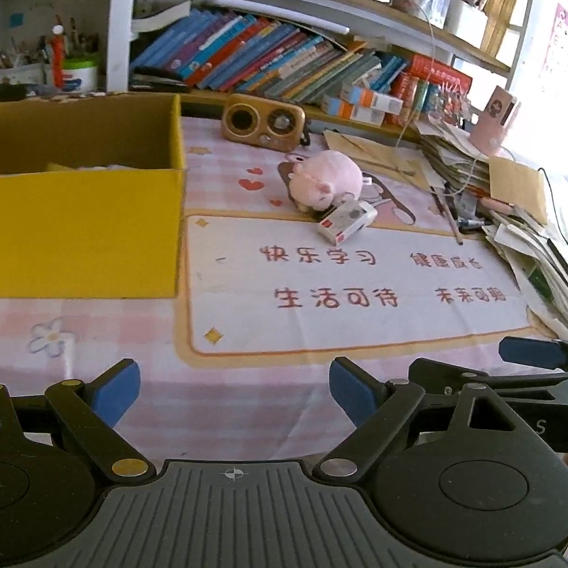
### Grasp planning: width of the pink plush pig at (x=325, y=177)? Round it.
approx. 6 centimetres

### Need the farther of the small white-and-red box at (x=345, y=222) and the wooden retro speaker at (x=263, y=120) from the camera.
the wooden retro speaker

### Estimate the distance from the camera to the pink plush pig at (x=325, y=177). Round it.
approx. 39 centimetres

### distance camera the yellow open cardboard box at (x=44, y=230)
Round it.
approx. 22 centimetres

